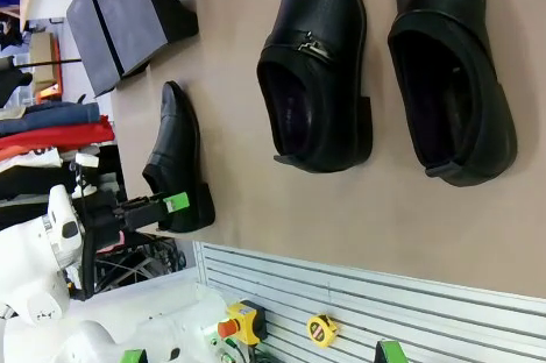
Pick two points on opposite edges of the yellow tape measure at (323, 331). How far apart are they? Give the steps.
Actual span ≈ 5.7 cm
Endpoints: (310, 318), (332, 340)
Apparent span = √((332 - 310)² + (340 - 318)²) = 31 px
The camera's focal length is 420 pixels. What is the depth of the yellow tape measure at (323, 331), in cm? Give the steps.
Distance from the camera = focal length · actual span / apparent span = 420 · 5.7 / 31 = 77.2 cm
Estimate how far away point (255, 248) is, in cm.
66.4
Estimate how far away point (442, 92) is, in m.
0.319
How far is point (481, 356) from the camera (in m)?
0.513
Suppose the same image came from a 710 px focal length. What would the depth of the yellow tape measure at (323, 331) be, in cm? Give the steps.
Distance from the camera = focal length · actual span / apparent span = 710 · 5.7 / 31 = 130.5 cm
